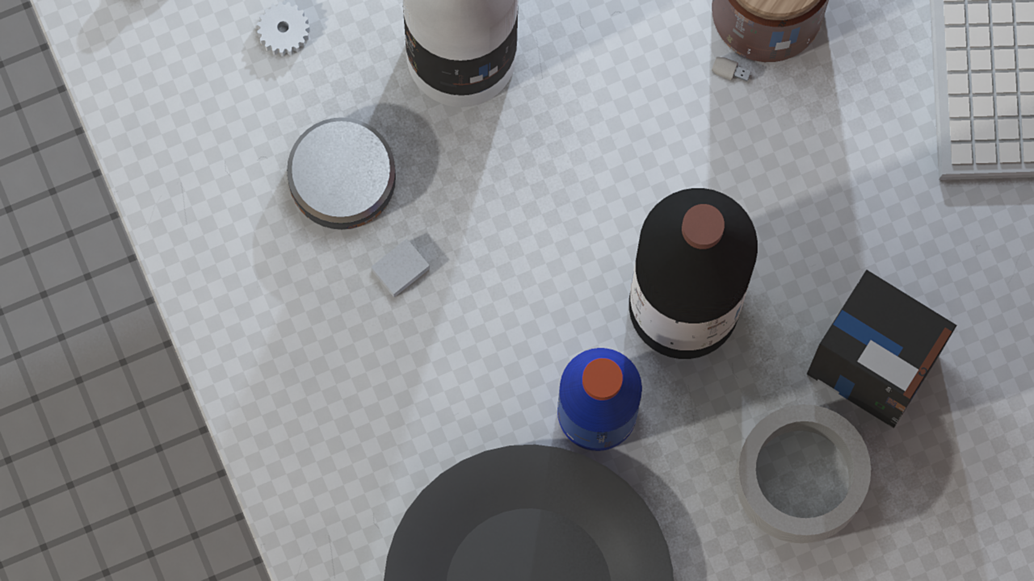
The distance of the box at (880, 349) from the bottle at (691, 272) is about 20 cm.
The box at (880, 349) has a depth from the camera of 331 cm.
The depth of the spot at pixel (115, 489) exceeds that of the spot at pixel (830, 353) by 101 cm.
distance from the spot at pixel (76, 492) to the spot at pixel (115, 489) is roughly 4 cm
From the lens, the spot at pixel (662, 316) is about 331 cm away.
